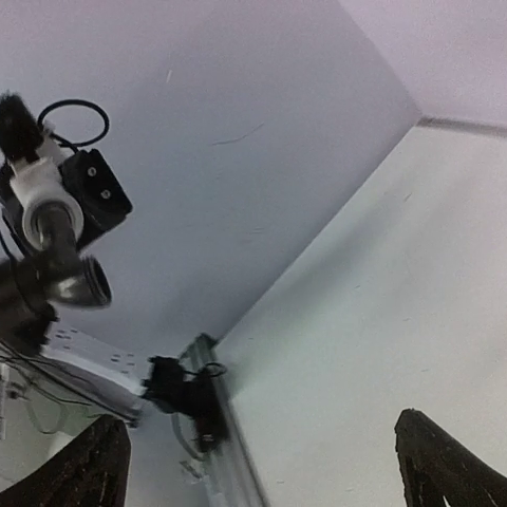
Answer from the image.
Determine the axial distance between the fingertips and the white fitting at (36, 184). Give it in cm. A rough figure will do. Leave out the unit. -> 13
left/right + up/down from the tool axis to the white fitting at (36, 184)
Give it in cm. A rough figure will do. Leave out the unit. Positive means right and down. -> [-14, -4]
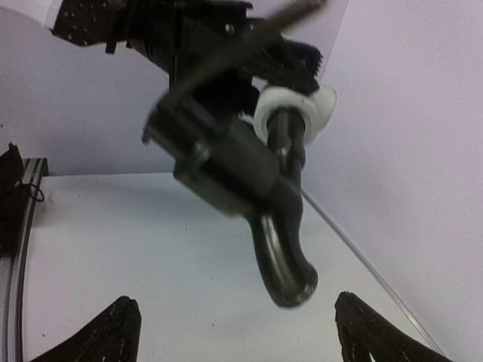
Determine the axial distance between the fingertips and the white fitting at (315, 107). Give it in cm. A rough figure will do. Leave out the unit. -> 8
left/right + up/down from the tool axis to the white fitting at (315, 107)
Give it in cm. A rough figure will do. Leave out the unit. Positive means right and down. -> [4, -6]
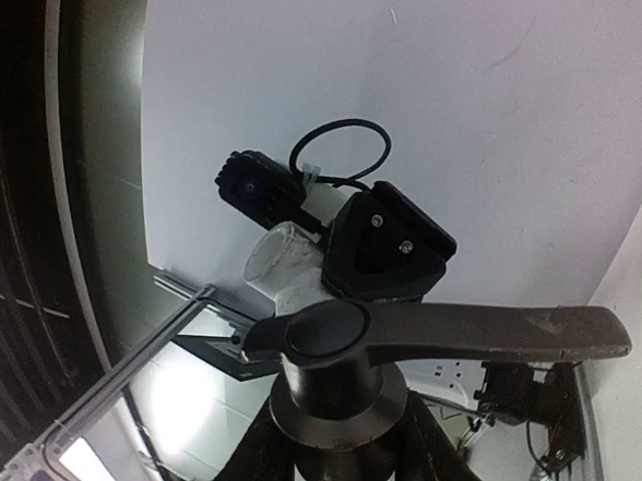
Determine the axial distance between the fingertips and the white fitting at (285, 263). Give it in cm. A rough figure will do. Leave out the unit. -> 6
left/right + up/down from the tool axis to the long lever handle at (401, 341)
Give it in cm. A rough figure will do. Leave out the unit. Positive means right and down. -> [1, -3]
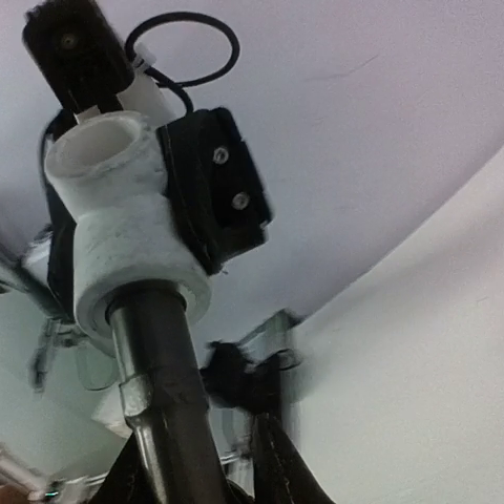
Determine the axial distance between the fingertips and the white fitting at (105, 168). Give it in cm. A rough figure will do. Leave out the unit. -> 3
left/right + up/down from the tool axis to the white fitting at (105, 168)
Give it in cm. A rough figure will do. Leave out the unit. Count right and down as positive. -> [-3, -7]
